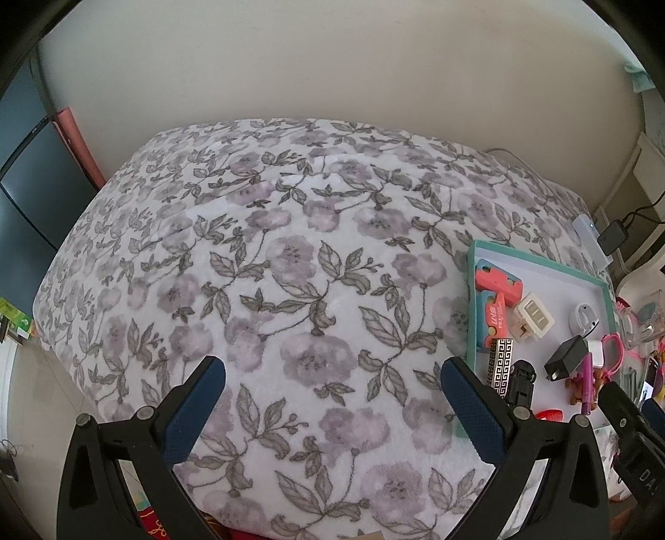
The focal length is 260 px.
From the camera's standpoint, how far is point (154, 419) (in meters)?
0.061

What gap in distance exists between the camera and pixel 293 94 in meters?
0.479

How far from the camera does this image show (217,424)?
0.729 ft

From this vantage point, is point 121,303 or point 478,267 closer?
point 478,267

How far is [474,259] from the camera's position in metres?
0.268

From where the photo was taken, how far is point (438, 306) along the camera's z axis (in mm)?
275

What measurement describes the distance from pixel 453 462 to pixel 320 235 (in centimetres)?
31.5

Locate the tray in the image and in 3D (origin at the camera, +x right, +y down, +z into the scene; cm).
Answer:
[472, 308], at (15.5, 2.5, 25.0)

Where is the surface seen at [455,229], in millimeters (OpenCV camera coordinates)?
(175, -80, 326)

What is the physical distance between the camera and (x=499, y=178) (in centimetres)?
38.2

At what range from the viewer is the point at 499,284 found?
0.842ft

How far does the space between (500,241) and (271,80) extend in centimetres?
59.7

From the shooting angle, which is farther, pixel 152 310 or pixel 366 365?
pixel 152 310

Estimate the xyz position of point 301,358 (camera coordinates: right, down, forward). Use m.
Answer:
(-0.031, 0.076, 0.257)

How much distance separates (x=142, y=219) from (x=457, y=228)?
55.2cm

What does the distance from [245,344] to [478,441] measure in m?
0.246

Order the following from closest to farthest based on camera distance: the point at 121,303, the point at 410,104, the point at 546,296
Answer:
the point at 546,296 < the point at 121,303 < the point at 410,104

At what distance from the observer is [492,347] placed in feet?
0.716
